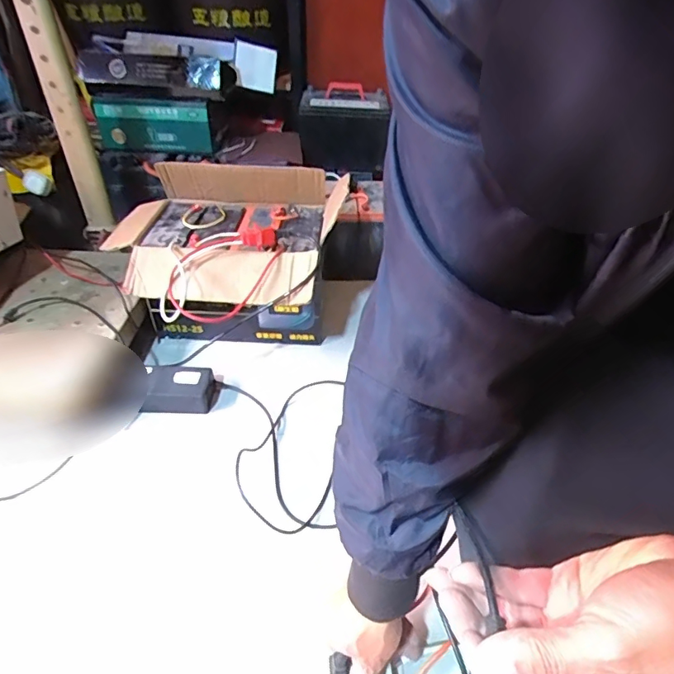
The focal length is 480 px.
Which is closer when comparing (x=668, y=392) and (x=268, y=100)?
(x=668, y=392)

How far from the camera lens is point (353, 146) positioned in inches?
49.34

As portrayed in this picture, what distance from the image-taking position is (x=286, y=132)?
133.0 cm

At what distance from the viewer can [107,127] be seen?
42.44 inches

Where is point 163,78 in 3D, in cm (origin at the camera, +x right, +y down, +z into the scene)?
(-36.5, -54.7, 102.0)

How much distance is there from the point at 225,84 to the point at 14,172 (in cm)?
46.3

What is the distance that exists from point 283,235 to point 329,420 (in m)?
0.317

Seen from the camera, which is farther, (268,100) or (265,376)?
(268,100)

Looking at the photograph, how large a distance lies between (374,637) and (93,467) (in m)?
0.479

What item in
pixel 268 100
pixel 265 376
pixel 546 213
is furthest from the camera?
pixel 268 100

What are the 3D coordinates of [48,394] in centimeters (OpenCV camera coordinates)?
(-46.3, 9.2, 77.5)

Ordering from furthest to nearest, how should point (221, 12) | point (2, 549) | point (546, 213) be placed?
point (221, 12) > point (2, 549) > point (546, 213)

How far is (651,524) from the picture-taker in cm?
28.7

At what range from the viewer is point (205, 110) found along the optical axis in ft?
3.560

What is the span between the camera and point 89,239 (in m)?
0.991

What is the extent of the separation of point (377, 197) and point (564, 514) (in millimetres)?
879

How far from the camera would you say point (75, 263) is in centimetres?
92.1

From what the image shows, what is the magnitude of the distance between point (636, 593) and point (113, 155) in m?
1.196

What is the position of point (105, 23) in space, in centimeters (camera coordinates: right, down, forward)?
(-53.4, -72.2, 111.3)

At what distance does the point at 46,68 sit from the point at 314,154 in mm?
612

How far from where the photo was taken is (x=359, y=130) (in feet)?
4.108

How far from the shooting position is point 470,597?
0.301 m

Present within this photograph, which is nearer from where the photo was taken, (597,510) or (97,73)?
(597,510)
